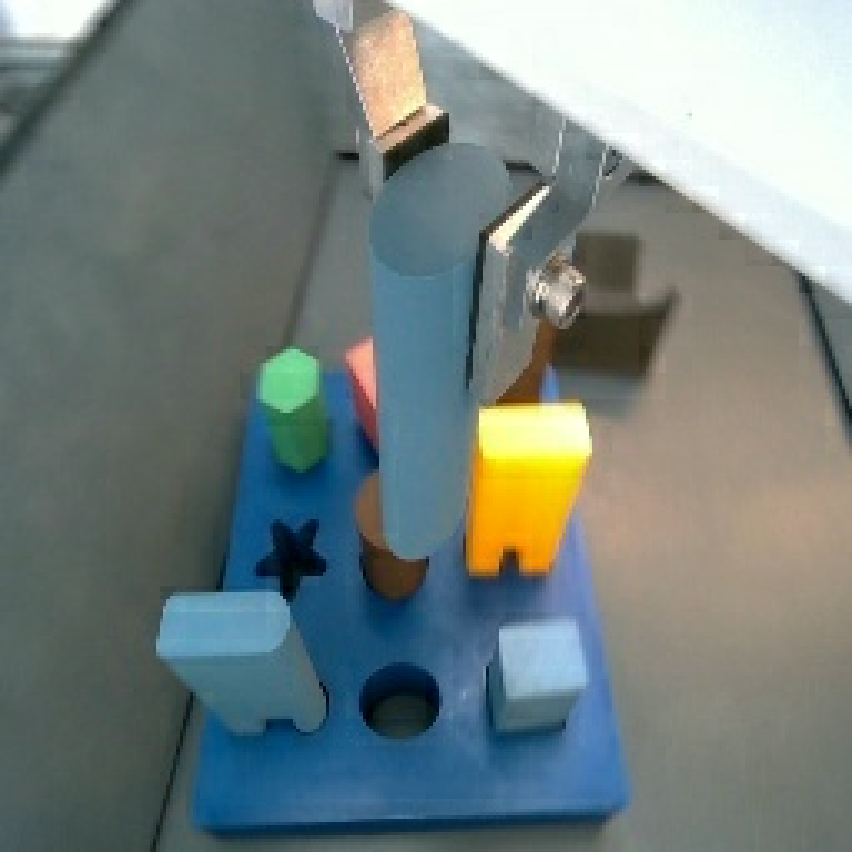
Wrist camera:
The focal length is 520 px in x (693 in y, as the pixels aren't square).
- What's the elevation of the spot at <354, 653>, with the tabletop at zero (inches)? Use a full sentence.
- Measured up from the tabletop, the spot at <354, 653> is at 1.9 inches.
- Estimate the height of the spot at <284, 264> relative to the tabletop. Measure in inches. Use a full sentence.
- Measured up from the tabletop, the spot at <284, 264> is at 0.8 inches.
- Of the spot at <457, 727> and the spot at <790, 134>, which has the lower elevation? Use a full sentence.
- Of the spot at <457, 727> and the spot at <790, 134>, the spot at <457, 727> is lower.
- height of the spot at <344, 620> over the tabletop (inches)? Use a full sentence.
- Relative to the tabletop, the height of the spot at <344, 620> is 1.9 inches.
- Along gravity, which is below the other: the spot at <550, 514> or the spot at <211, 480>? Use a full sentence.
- The one that's lower is the spot at <211, 480>.
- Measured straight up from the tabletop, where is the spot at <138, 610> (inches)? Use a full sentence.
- The spot at <138, 610> is 1.6 inches above the tabletop.
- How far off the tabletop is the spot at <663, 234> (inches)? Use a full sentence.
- Relative to the tabletop, the height of the spot at <663, 234> is 0.0 inches.
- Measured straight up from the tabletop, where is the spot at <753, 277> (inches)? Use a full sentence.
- Measured up from the tabletop, the spot at <753, 277> is at 0.0 inches.
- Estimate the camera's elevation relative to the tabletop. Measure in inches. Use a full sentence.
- The camera is 13.9 inches above the tabletop.
